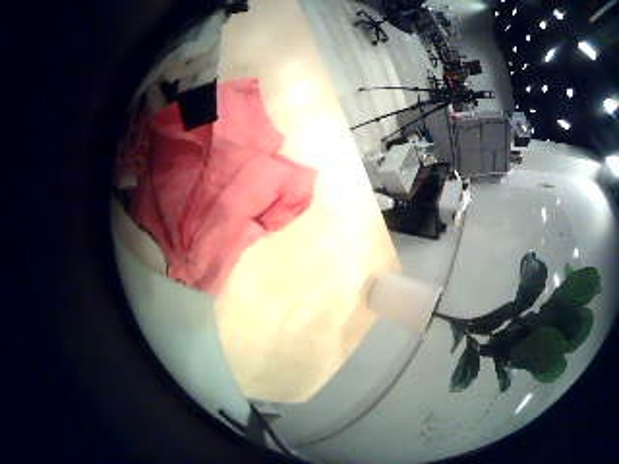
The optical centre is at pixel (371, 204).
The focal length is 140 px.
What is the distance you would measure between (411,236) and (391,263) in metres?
0.919

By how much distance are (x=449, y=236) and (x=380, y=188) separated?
818mm

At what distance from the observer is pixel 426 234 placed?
1.264 meters

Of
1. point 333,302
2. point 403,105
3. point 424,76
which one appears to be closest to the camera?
point 333,302

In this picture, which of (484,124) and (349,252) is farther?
(484,124)

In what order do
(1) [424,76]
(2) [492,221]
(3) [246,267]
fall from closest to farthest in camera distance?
1. (3) [246,267]
2. (2) [492,221]
3. (1) [424,76]

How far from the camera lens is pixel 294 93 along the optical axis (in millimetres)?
215

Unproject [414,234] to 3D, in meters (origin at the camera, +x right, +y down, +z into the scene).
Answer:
(0.421, 0.295, 1.348)

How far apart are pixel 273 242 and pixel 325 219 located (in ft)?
0.384

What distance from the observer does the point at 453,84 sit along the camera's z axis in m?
2.937

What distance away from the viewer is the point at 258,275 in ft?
0.646

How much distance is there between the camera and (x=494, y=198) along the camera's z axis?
1344mm

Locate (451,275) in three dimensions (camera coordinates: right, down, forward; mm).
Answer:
(594, 526, 918)

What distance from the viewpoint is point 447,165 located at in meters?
1.561

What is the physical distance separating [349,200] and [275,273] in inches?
8.92

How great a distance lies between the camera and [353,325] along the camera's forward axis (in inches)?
15.42

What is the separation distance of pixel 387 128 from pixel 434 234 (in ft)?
4.652

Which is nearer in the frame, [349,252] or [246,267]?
[246,267]

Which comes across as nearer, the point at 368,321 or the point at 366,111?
the point at 368,321

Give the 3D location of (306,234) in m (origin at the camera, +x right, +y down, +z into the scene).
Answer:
(-0.129, 0.061, 0.272)

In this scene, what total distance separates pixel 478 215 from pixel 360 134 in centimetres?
146.7

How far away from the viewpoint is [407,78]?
9.073 ft

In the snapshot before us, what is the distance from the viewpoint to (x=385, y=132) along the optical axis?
172.9 cm
